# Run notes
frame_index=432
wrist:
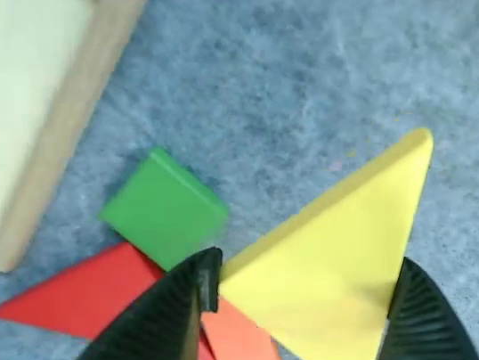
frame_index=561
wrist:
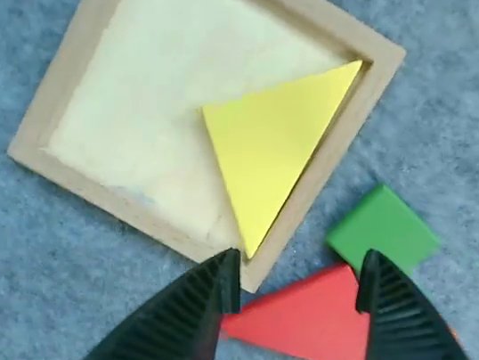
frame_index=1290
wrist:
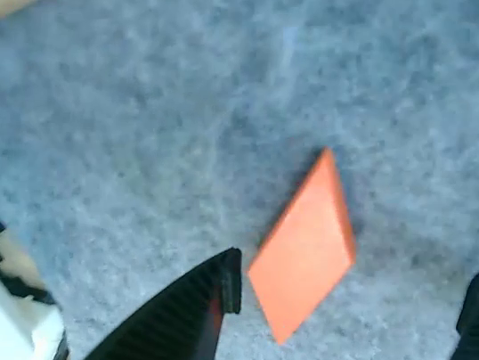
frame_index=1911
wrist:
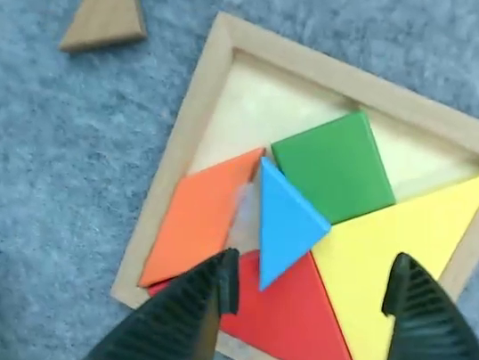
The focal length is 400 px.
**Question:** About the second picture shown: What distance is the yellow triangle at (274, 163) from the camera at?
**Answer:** Maybe 16.7 cm.

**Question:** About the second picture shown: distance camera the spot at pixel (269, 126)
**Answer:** The camera is 16.6 cm from the spot at pixel (269, 126).

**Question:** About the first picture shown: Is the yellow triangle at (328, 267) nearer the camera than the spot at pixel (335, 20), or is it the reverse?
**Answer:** The yellow triangle at (328, 267) is the nearer one.

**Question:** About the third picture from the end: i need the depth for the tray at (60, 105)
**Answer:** Around 17.2 cm.

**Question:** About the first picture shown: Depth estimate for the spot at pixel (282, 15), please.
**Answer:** I'd estimate 13.7 cm.

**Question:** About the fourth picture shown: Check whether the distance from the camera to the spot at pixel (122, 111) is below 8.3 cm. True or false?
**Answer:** false

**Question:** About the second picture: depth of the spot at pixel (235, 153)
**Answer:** Close to 16.7 cm.

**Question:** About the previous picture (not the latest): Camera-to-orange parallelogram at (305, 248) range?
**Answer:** I'd estimate 11.9 cm.

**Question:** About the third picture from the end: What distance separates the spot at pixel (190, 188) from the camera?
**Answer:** Close to 17.9 cm.

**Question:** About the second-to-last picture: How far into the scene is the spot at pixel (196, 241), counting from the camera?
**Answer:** It's roughly 14.5 cm from the lens.

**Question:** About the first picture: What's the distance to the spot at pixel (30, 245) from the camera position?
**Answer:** 16.9 cm.

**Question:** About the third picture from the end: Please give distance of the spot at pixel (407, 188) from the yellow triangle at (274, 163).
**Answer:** I get 6.1 cm.

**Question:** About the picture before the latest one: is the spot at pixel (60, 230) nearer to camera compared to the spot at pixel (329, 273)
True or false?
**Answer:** false

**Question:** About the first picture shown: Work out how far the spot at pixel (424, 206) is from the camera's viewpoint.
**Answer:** 15.6 cm.

